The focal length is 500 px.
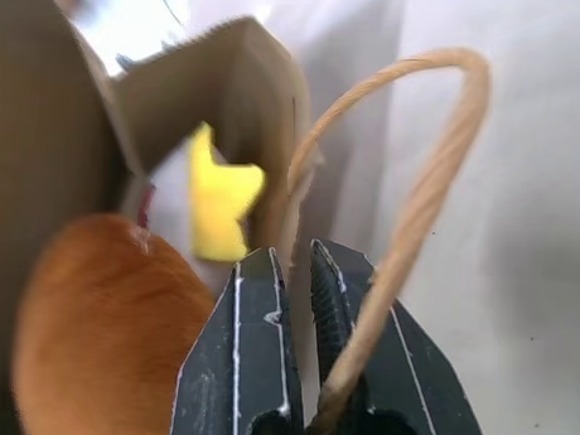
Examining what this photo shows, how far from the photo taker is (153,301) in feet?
0.472

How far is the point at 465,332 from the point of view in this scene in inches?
4.69

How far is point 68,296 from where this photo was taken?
0.143 metres

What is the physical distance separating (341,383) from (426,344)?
0.013 m

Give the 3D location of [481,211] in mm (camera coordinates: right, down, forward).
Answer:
(47, -2, 127)

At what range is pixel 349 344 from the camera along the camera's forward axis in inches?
2.56

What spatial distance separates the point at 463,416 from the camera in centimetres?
6.1

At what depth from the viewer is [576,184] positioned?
0.360 ft

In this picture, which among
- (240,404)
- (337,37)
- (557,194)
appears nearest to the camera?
(240,404)

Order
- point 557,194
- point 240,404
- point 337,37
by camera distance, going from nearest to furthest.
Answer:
point 240,404, point 557,194, point 337,37

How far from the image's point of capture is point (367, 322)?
0.067 metres

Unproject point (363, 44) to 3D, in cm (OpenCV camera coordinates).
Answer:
(3.0, -7.0, 20.2)

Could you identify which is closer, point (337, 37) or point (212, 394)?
point (212, 394)

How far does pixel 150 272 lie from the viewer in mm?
152

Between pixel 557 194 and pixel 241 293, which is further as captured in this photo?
pixel 557 194

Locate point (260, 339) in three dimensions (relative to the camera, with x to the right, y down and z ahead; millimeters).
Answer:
(-4, 16, 65)

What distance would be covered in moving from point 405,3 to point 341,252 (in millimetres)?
139

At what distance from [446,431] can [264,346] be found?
0.023 metres

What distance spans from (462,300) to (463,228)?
0.73 inches

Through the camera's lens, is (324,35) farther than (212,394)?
Yes

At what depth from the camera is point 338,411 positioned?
0.064 m
